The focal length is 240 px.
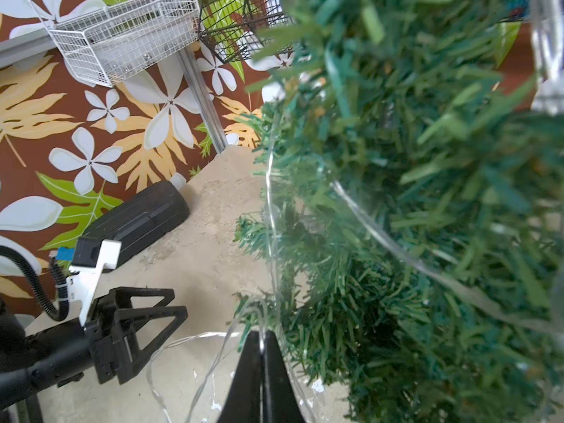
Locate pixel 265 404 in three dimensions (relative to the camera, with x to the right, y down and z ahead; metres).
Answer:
(-0.005, 0.048, 0.063)

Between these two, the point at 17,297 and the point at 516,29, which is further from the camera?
the point at 17,297

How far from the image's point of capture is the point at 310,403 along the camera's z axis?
297mm

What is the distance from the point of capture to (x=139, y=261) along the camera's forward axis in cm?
52.7

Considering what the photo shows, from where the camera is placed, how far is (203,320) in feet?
1.302

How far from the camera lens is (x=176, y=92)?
0.682m

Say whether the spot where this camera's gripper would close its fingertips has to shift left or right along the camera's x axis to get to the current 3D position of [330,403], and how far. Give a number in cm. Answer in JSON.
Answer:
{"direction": "right", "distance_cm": 6.6}

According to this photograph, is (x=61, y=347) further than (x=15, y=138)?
No

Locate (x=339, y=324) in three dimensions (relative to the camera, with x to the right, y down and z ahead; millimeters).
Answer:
(33, 62, 145)

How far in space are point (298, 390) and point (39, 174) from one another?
63.7 centimetres

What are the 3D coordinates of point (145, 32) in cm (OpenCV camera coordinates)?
(-27.4, -33.2, 44.5)

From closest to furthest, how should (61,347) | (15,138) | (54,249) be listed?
(61,347)
(15,138)
(54,249)

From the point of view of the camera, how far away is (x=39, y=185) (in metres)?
0.466

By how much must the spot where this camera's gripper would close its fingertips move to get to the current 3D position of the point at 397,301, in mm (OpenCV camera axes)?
(68, -7, 35)

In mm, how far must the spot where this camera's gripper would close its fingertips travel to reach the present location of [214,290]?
369

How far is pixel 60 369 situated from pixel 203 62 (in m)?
0.707

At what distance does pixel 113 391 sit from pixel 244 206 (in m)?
0.399

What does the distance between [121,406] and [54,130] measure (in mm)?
525

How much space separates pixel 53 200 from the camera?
0.492 metres

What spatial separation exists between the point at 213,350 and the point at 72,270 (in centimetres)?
22.3

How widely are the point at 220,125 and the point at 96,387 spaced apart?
0.707 metres

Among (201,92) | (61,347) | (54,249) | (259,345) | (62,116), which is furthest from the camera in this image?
(201,92)

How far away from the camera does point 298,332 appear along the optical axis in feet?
0.481

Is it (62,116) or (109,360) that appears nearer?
(109,360)

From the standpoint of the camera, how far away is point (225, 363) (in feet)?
1.133

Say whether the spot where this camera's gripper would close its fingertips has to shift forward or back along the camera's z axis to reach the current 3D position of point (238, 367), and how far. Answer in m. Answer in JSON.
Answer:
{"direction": "back", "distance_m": 0.021}

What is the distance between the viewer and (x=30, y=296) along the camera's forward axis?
49.7 cm
